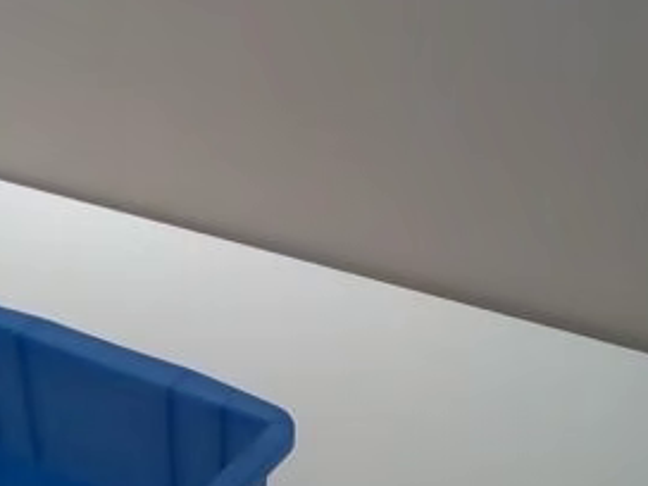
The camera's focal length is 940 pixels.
Which one is closer up, point (x=601, y=270) or point (x=46, y=458)? -> Point (x=46, y=458), by the look of it.
Less than 140 centimetres from the camera: is that where point (x=291, y=77) is? (yes/no) -> Yes.
please estimate depth for point (x=277, y=75) -> That's 55.9 centimetres.
From where this photo was taken, how far away is point (x=160, y=156)? -> 61.7 centimetres from the camera.
distance from camera to point (x=82, y=391)? -> I'd say 36.5 centimetres.
What's the camera depth reading for point (x=553, y=480)? -> Roughly 41.6 centimetres.
